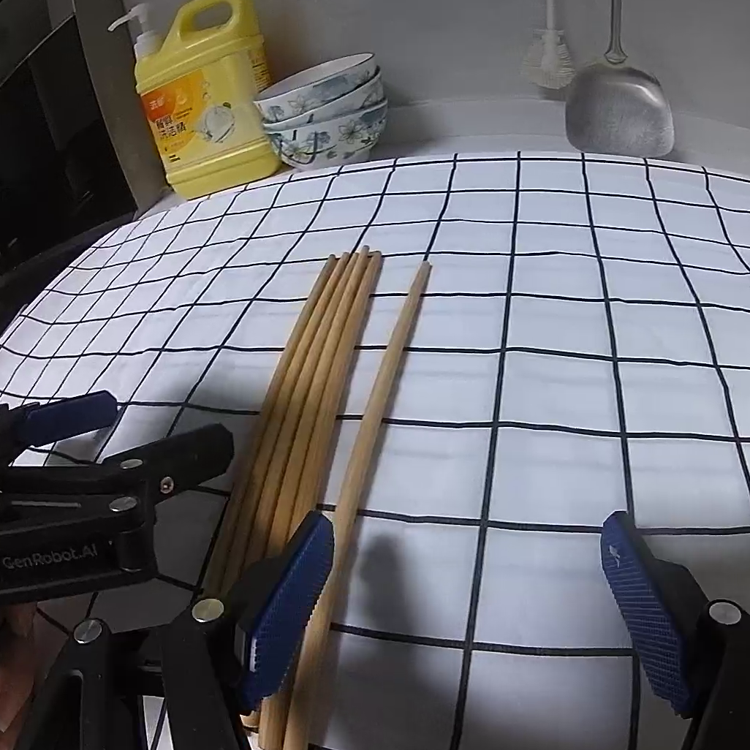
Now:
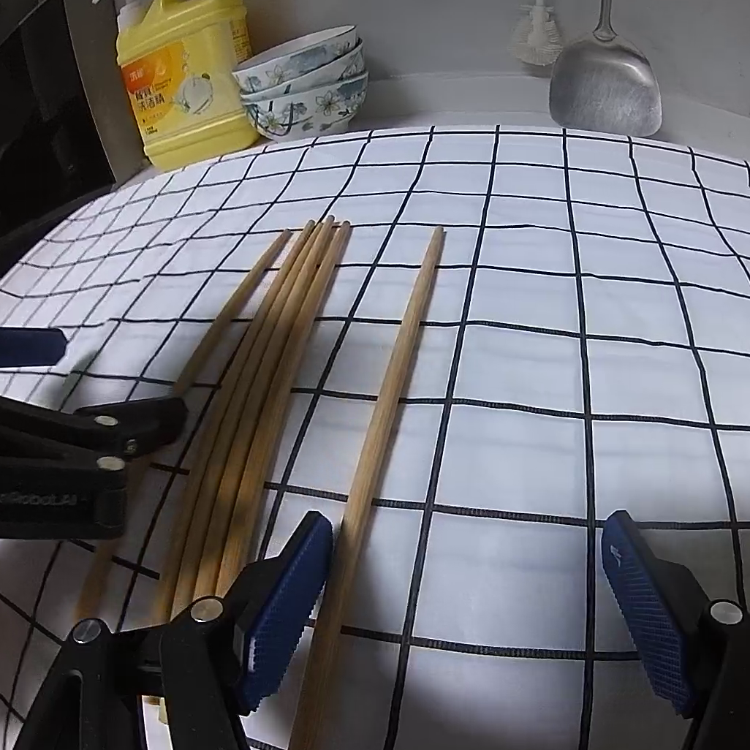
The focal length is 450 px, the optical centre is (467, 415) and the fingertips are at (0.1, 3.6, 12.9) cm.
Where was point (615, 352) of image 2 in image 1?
[645, 374]
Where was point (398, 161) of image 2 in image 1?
[425, 190]
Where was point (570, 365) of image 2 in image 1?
[604, 387]
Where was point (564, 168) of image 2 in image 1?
[585, 193]
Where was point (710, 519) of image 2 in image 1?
[736, 525]
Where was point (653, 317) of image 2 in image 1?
[678, 338]
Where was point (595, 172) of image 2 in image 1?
[615, 197]
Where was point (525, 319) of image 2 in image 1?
[560, 344]
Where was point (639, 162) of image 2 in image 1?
[656, 184]
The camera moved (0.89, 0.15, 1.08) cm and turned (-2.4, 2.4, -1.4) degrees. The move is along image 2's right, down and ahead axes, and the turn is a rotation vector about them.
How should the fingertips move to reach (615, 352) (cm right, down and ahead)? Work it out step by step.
Same point in image 1: (645, 374)
Lens distortion: too large to triangulate
Estimated depth ≈ 16.3 cm
Right of the camera ≈ 5.6 cm
Down from the camera ≈ -2.4 cm
From the fingertips = (right, down, depth) − fingertips = (5.6, -2.4, 16.3) − (0.1, 3.6, 12.9) = (5.5, -6.0, 3.4) cm
Between the fingers? no
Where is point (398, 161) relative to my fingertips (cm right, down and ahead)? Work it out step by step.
Same point in image 1: (425, 190)
Lens distortion: too large to triangulate
Estimated depth ≈ 26.5 cm
Right of the camera ≈ -4.6 cm
Down from the camera ≈ -17.0 cm
From the fingertips = (right, down, depth) − fingertips = (-4.6, -17.0, 26.5) − (0.1, 3.6, 12.9) = (-4.7, -20.6, 13.6) cm
Between the fingers? no
